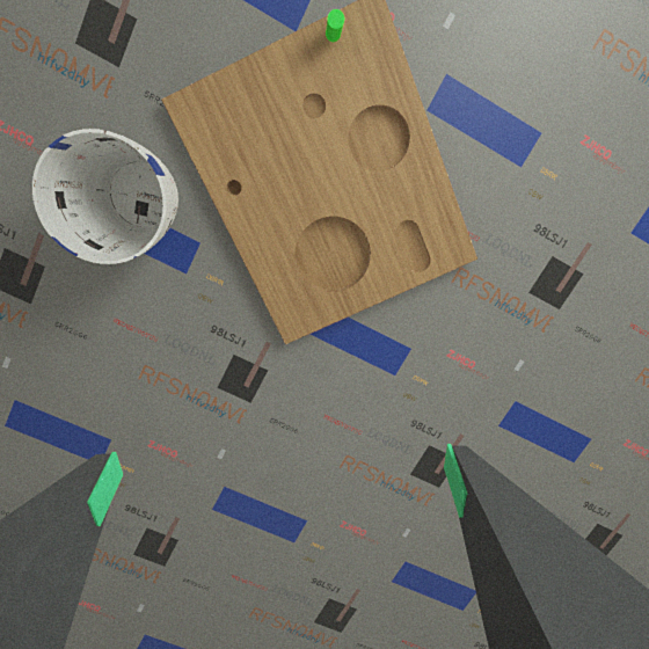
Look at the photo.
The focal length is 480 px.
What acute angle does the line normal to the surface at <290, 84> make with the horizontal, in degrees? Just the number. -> 90
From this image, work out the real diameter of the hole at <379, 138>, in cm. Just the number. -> 4
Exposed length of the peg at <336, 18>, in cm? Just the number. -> 3
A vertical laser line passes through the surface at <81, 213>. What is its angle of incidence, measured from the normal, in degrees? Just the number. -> 80
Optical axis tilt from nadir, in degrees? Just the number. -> 17
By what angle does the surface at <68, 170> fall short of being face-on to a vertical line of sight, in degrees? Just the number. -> 82
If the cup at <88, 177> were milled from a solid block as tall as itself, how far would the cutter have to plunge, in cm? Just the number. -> 7
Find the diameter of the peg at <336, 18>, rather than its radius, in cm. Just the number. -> 1
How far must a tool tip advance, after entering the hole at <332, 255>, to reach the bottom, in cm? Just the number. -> 1
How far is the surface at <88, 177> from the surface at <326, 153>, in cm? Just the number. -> 14
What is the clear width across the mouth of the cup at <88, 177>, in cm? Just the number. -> 6
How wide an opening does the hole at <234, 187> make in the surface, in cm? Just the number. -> 1
